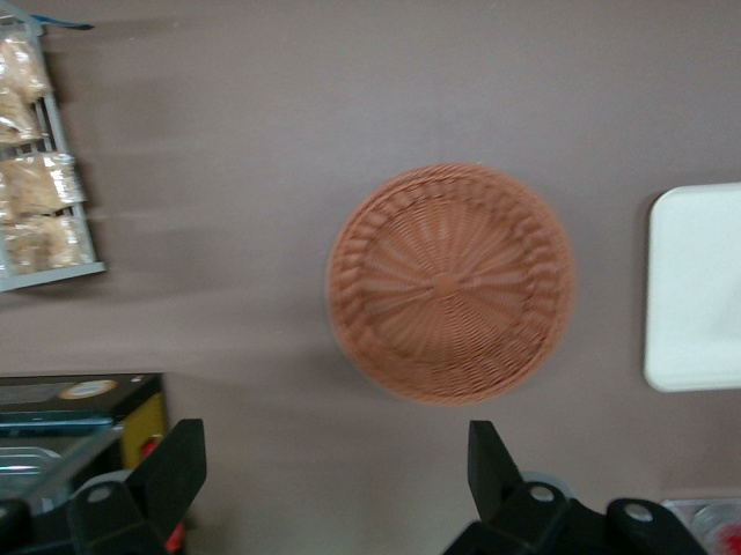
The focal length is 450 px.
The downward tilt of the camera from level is 81 deg.
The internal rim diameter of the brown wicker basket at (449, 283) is 27.4 cm.
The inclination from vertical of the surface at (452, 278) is 89 deg.
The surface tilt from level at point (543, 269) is 59 deg.
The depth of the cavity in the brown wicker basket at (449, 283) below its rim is 4.7 cm.
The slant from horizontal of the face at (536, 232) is 63 deg.
